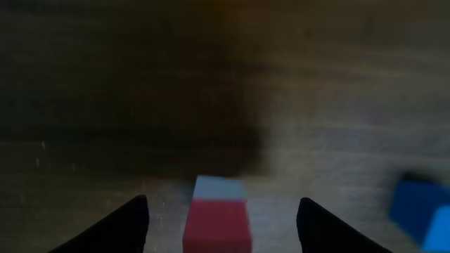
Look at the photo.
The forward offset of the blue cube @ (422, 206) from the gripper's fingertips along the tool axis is 24 mm.
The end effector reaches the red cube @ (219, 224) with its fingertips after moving 0 mm left, 1 mm down and 6 mm back.
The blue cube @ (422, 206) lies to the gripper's right.
